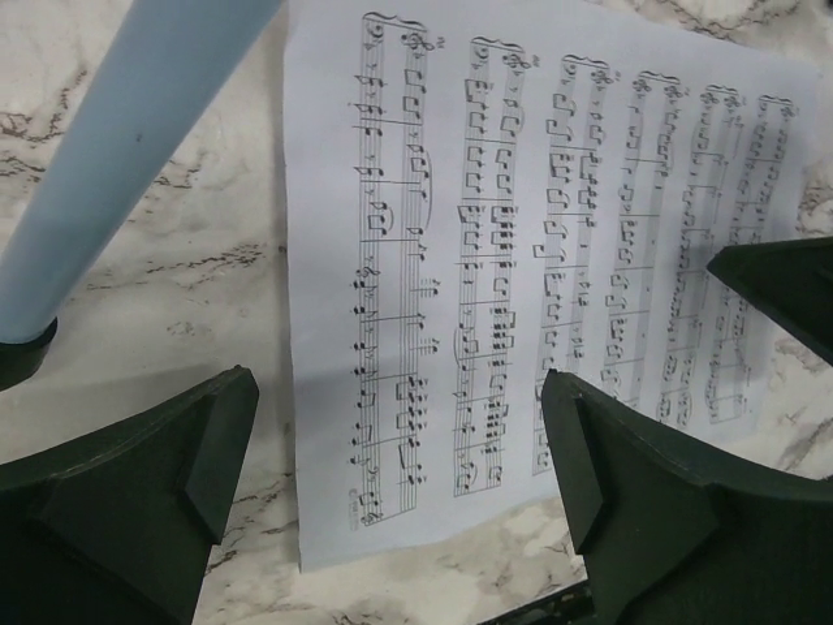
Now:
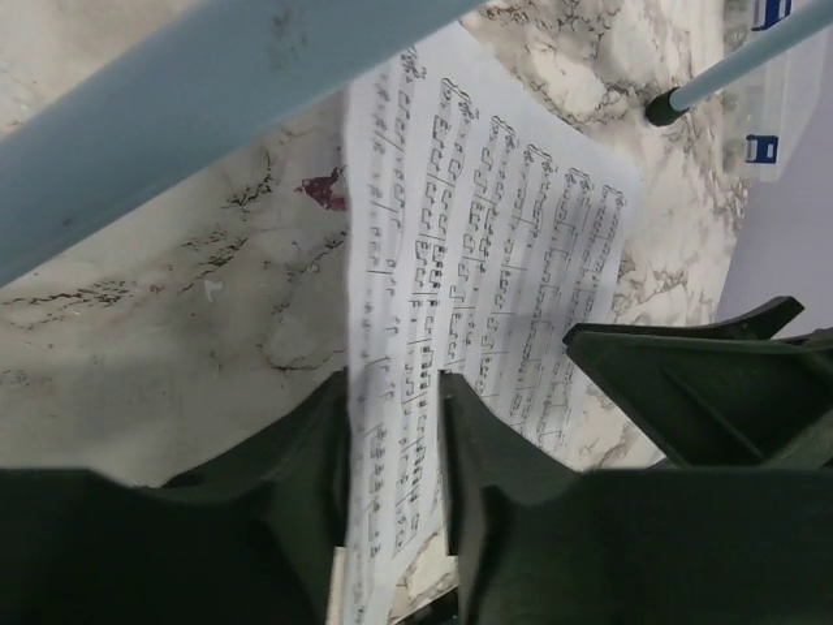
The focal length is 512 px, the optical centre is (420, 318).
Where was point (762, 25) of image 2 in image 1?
out of view
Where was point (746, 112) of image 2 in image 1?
out of view
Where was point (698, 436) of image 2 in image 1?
out of view
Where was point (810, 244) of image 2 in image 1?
out of view
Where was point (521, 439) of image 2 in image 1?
on the gripper
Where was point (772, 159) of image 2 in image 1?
out of view
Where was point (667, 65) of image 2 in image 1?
out of view
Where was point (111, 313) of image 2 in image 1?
[250, 273]
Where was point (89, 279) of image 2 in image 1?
[229, 244]
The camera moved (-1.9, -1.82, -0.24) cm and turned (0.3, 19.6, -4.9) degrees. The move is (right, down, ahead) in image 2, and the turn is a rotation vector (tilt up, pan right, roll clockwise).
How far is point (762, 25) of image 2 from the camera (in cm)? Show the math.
Same point in image 1: out of view, so can't triangulate
Estimated depth ≈ 37.2 cm
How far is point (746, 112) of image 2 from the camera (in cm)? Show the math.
Same point in image 1: out of view, so can't triangulate
Estimated depth ≈ 43.6 cm
